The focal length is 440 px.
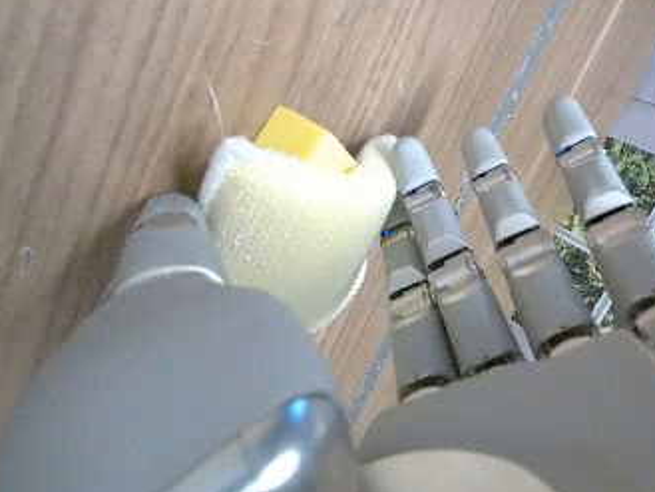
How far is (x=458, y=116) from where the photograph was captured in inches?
9.41

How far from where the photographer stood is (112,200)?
144 mm

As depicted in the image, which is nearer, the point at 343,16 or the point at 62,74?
the point at 62,74

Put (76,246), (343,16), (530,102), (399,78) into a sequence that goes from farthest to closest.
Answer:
(530,102) > (399,78) > (343,16) > (76,246)

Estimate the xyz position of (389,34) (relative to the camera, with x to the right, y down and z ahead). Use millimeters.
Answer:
(26, -80, 181)

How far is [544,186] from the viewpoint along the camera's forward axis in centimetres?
38.2

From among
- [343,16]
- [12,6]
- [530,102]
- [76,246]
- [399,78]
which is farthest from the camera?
[530,102]

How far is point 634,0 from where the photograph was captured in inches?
13.21

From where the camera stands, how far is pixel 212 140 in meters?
0.154

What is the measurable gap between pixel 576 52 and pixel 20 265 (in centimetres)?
34.5

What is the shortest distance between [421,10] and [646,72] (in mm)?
421

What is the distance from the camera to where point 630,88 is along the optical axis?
1.423 feet

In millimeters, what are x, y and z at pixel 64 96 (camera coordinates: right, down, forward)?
(-62, -34, 125)

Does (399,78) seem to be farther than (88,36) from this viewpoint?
Yes

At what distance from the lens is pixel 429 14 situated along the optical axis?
19.0 cm

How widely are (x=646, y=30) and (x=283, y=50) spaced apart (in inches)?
16.76

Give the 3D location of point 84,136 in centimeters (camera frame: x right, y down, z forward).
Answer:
(-6.1, -2.6, 13.2)

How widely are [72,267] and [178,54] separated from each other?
6.4cm

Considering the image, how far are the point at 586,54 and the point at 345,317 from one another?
0.270 metres

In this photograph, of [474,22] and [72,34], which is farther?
[474,22]

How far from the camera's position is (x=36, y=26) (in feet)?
0.380

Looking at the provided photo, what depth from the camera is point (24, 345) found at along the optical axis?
0.148 metres

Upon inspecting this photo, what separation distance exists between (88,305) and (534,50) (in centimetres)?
26.4
